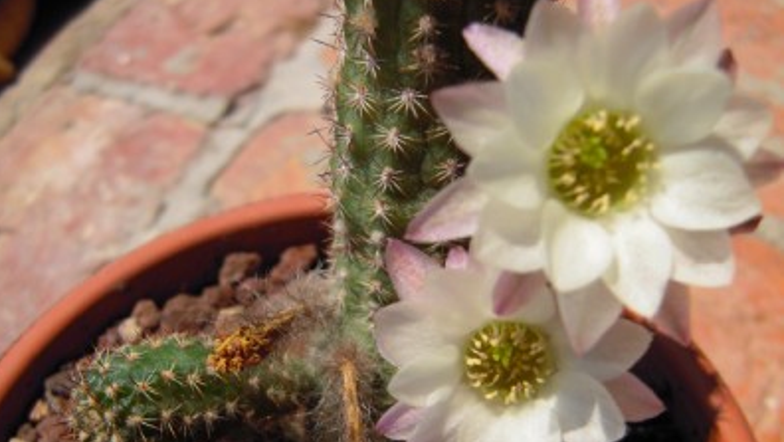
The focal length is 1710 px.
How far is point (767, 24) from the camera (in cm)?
45.6
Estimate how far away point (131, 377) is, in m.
0.297
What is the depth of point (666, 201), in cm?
23.6
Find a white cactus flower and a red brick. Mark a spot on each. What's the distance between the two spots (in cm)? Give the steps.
White cactus flower: at (602, 153), depth ≈ 23.9 cm
Red brick: at (222, 12), depth ≈ 49.8 cm
Difference in the image plane ≈ 9.3 cm
Depth difference = 49.8 - 23.9 = 25.9 cm
Distance = √(difference in the image plane² + depth difference²) = √(9.3² + 25.9²) = 27.5 cm
